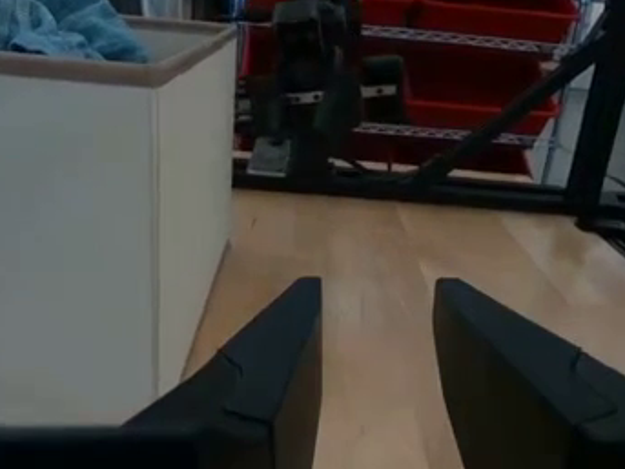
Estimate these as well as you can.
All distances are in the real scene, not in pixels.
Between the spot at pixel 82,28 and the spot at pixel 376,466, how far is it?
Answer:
33.9 centimetres
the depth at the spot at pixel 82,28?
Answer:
40.1 centimetres
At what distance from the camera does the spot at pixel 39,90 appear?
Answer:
26.5 centimetres
